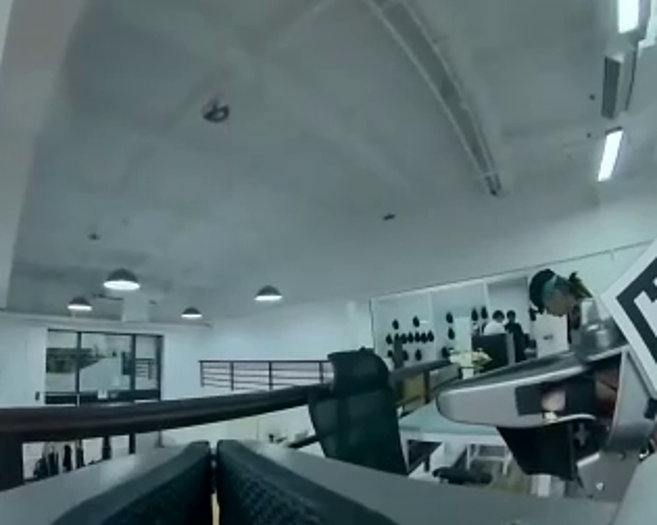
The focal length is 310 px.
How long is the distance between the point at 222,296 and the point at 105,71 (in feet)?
18.606

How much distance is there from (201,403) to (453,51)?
126.27 inches

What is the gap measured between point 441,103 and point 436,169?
4.777 feet

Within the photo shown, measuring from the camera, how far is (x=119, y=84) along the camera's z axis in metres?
2.227

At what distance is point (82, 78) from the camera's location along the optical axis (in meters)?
1.999

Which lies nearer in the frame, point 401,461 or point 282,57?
point 401,461

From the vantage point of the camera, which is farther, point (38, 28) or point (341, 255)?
point (341, 255)

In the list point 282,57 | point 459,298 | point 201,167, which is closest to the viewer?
point 282,57

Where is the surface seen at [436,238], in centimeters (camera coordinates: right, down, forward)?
(197.1, -43.7, 603.6)

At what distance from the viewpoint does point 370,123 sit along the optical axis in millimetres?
3575

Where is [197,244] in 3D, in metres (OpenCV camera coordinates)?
(-2.435, -0.373, 5.606)

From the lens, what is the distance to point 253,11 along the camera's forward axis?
2.041 metres

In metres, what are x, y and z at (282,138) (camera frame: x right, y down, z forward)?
(-0.463, -1.428, 3.548)

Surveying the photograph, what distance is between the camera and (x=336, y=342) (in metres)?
6.676

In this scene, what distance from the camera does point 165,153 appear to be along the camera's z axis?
128.38 inches

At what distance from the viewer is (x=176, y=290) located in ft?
22.169

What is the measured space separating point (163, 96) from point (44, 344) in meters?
5.820

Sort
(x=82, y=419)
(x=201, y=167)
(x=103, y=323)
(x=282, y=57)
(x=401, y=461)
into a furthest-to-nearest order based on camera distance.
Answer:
(x=103, y=323)
(x=201, y=167)
(x=282, y=57)
(x=401, y=461)
(x=82, y=419)

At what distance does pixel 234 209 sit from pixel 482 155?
3.613 meters

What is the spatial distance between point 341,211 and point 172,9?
3956mm

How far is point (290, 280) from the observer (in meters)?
6.771

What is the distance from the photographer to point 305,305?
697.9 centimetres

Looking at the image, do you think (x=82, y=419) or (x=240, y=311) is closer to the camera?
(x=82, y=419)
